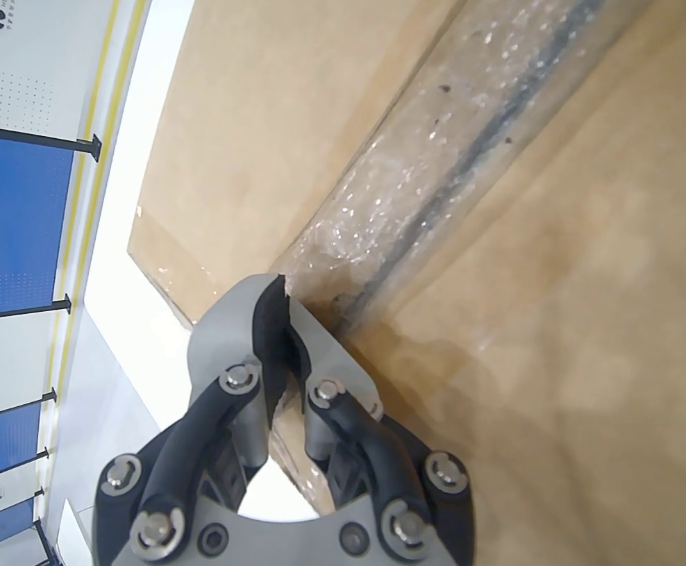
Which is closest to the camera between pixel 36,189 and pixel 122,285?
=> pixel 122,285
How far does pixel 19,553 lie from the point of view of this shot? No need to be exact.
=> ~3.5 metres
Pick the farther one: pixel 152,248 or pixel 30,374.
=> pixel 30,374
